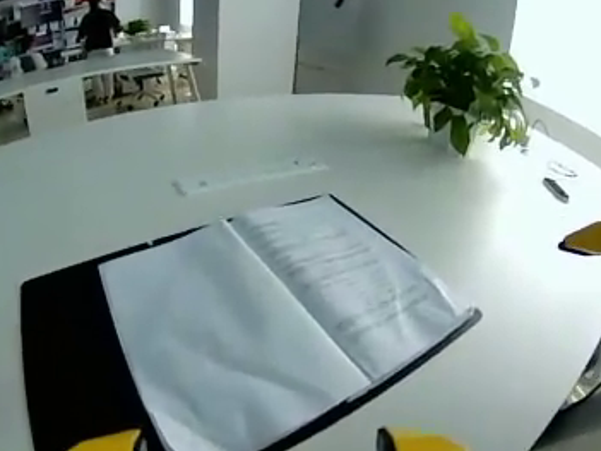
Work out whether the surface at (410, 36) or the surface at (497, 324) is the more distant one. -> surface at (410, 36)
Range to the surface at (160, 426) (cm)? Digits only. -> 24.5
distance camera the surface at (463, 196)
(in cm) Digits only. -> 69.5
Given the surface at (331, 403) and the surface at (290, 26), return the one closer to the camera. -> surface at (331, 403)
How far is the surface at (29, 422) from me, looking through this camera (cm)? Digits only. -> 21.6
